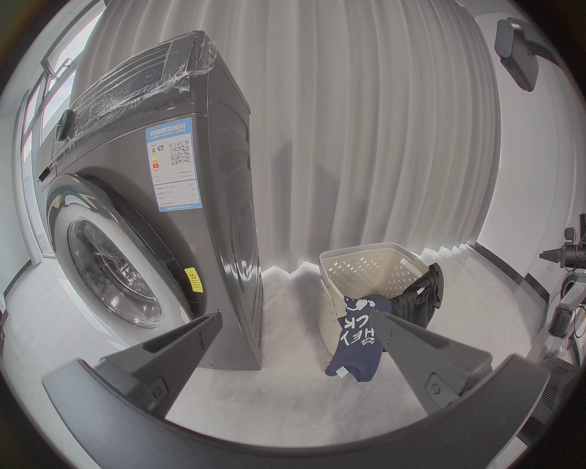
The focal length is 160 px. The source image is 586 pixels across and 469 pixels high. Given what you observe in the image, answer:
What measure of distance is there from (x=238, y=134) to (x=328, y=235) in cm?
69.1

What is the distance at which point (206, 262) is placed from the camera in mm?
223

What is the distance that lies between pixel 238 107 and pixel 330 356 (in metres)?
0.849

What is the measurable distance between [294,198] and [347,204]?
0.292m

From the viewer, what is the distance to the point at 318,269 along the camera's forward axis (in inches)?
39.30

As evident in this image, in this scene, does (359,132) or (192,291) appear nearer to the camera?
(192,291)

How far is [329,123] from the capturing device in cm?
63.4

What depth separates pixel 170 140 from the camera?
141 millimetres

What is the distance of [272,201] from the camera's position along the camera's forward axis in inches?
31.87

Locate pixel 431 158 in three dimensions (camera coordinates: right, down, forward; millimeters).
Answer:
(814, -448, 689)

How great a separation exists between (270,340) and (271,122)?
951 mm

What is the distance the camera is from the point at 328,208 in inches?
32.17

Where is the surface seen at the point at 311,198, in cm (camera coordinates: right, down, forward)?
(9.9, -19.1, 84.3)

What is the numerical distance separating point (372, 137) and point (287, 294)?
0.917 metres

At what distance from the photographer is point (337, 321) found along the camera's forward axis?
1.414ft

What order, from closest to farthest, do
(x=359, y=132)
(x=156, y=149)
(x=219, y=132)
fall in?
(x=156, y=149)
(x=219, y=132)
(x=359, y=132)

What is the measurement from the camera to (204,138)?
0.522ft

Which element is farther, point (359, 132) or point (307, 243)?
point (307, 243)

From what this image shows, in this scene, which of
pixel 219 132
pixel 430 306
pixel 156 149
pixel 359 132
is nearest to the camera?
pixel 156 149

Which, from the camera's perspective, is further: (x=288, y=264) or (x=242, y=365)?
(x=288, y=264)

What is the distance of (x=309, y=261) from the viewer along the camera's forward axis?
1.033 meters

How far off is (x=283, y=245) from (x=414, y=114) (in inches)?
41.30

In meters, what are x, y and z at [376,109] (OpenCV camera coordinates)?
(0.398, -0.593, 0.582)
